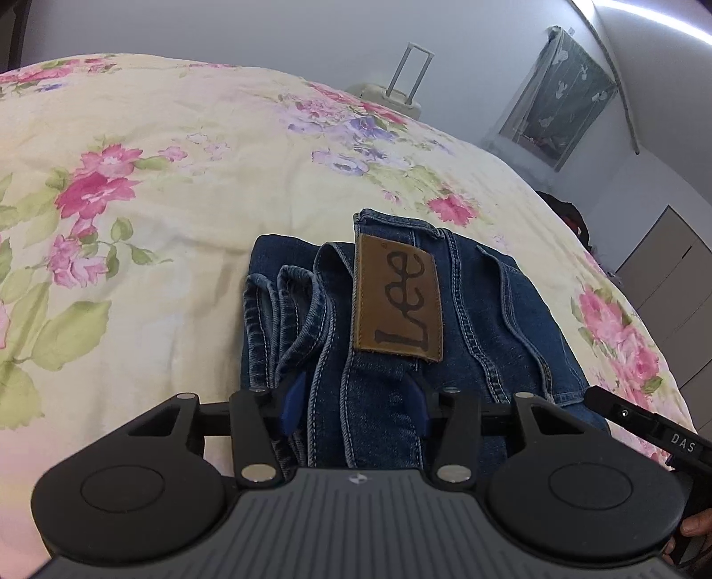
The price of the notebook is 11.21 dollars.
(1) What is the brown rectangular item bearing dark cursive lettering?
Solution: A brand patch
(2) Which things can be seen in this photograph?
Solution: Folded denim, floral fabric, black gripper, upright handle, hanging grey cloth
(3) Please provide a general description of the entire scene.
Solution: Folded dark blue denim with a brown patch rests on a cream surface covered in pink and purple flowers. A black gripper extends into the lower part of the view, and an upright handle rises from a pale object beyond the far edge. Pale walls and a hanging grey cloth are visible in the background.
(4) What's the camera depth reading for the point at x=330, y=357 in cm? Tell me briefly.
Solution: The estimated depth of the point at x=330, y=357 from the camera is 15 cm.
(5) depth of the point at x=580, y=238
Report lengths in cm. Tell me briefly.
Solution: The camera sees the point at x=580, y=238 at a depth of 238 cm.
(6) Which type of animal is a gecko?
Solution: A reptile
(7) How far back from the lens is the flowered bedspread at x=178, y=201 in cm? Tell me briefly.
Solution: From where the picture was taken, the flowered bedspread at x=178, y=201 is about 25 cm away.
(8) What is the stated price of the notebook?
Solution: 11.21 dollars
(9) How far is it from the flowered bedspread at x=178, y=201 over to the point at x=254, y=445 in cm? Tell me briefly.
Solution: The distance of the flowered bedspread at x=178, y=201 from the point at x=254, y=445 is about 25 cm.
